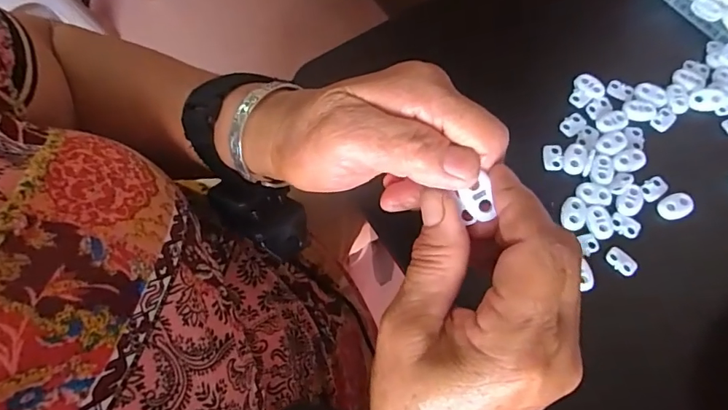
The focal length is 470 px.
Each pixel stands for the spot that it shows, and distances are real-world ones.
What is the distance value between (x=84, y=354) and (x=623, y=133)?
0.335m

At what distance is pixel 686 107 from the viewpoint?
1.076 feet

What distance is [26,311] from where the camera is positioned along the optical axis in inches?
6.60

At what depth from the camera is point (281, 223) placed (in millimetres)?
267

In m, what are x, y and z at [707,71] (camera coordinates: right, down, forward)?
(0.252, -0.098, 0.339)

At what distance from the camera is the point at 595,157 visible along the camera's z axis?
1.033 feet

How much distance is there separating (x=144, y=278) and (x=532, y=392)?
0.163m

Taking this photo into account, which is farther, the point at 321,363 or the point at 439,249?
the point at 321,363

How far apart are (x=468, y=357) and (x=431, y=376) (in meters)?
0.016

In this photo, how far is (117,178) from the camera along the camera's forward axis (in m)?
0.223

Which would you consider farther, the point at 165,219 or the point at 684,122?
the point at 684,122

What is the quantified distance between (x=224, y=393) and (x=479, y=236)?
5.14 inches

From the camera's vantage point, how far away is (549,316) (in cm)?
15.7

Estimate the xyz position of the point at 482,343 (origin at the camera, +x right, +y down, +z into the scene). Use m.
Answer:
(0.040, 0.047, 0.158)

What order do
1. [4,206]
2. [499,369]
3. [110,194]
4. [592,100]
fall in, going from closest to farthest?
[499,369], [4,206], [110,194], [592,100]

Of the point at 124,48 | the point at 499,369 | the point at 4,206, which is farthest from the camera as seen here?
the point at 124,48

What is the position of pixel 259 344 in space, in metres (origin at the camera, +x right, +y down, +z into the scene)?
(-0.059, 0.079, 0.269)

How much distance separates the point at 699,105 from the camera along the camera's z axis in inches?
12.95

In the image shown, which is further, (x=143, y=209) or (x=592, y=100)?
(x=592, y=100)

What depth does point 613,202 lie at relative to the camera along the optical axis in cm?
30.6

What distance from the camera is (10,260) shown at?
17.4 cm

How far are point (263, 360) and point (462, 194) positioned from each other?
0.152 m

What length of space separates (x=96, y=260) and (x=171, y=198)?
5.4cm
